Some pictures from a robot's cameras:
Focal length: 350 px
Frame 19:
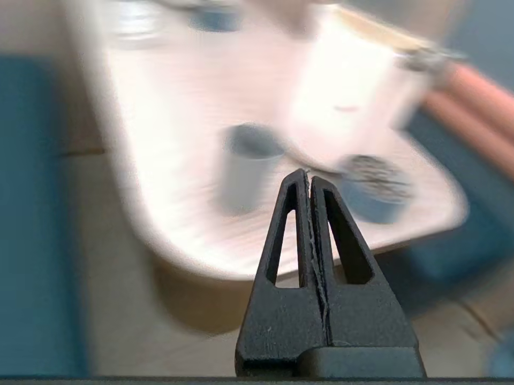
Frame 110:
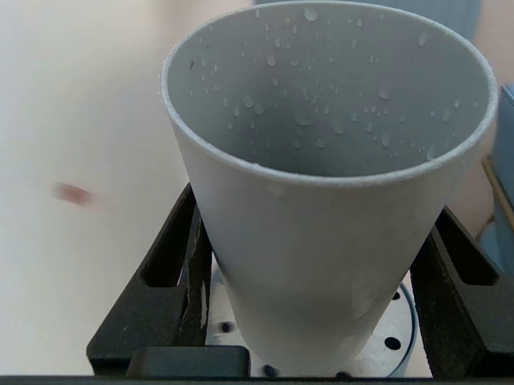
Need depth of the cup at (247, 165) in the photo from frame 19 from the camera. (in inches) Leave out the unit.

17.8

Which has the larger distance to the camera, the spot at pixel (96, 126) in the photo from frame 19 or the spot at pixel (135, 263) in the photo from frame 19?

spot at pixel (96, 126) in the photo from frame 19

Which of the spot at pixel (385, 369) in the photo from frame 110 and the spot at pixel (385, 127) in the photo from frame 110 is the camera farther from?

spot at pixel (385, 369) in the photo from frame 110

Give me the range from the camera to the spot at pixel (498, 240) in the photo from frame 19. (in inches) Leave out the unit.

46.5

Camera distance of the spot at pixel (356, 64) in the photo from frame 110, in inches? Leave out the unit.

4.8

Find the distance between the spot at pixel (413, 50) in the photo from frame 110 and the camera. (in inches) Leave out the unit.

4.2

